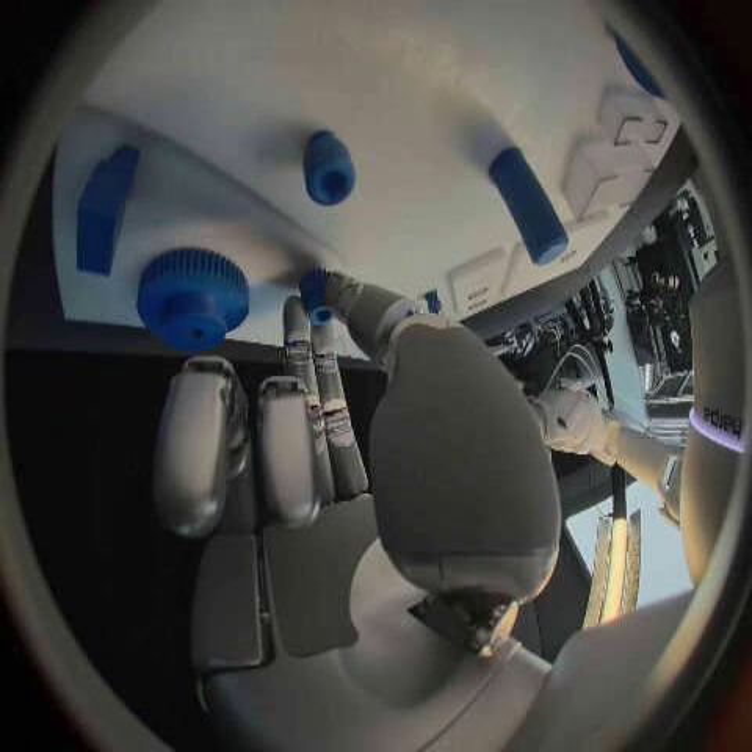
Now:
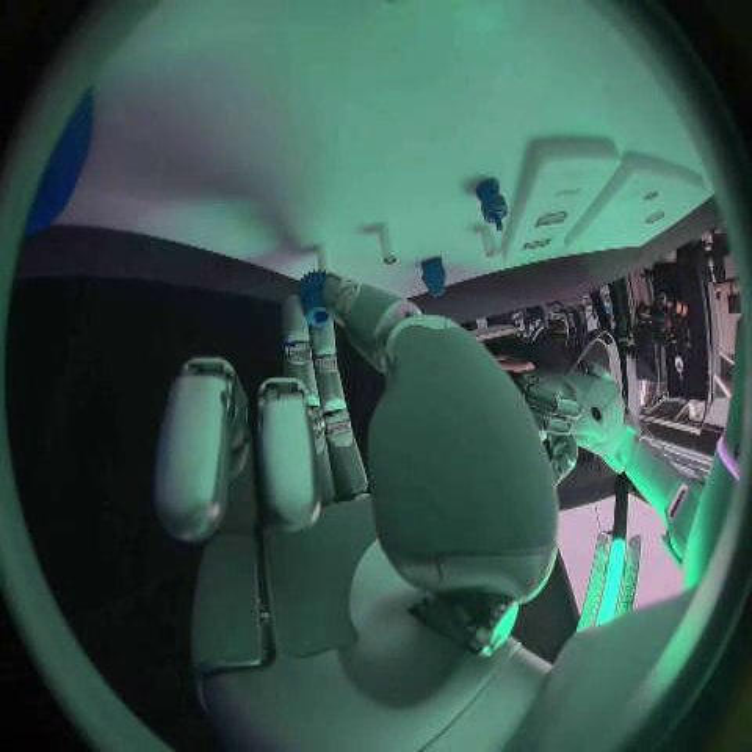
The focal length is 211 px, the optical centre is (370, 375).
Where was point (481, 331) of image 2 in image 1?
hidden
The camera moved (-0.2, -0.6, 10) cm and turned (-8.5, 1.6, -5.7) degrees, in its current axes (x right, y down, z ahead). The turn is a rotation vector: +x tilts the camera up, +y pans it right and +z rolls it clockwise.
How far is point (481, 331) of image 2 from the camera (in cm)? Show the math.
Same point in image 1: hidden, so can't triangulate
Estimated depth ≈ 135.1 cm
